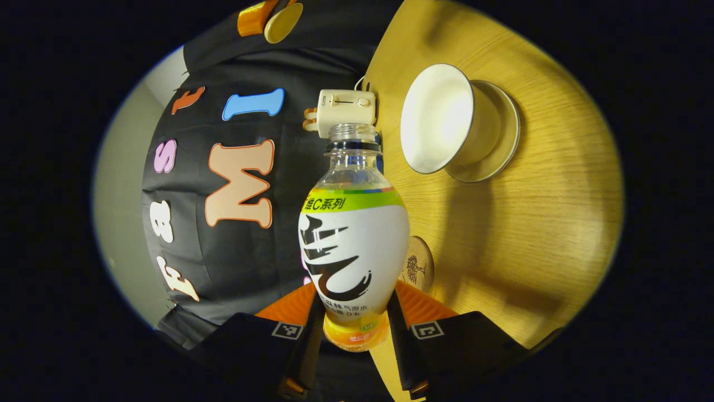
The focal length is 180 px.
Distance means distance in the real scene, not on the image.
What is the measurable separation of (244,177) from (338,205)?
64.2cm

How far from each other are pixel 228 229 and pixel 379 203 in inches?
27.50

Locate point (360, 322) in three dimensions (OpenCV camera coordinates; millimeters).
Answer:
(2, 84, 89)

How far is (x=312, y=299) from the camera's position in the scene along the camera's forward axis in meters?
0.093

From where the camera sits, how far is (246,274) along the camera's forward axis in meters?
0.567

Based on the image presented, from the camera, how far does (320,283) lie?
81mm

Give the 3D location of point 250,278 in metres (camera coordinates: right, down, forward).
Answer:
(-0.431, 0.339, 0.570)

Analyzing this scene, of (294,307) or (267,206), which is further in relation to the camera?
(267,206)

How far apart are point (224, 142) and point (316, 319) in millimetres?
766

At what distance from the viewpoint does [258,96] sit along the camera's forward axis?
1.701ft

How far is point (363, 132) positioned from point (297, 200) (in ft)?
1.905

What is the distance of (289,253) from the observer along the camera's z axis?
61.4cm

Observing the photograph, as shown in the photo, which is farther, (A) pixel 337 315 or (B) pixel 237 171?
(B) pixel 237 171

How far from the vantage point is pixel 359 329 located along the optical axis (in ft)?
0.304

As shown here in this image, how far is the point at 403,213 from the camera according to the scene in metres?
0.083

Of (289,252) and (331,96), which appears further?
(289,252)

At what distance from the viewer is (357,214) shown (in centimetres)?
7.1
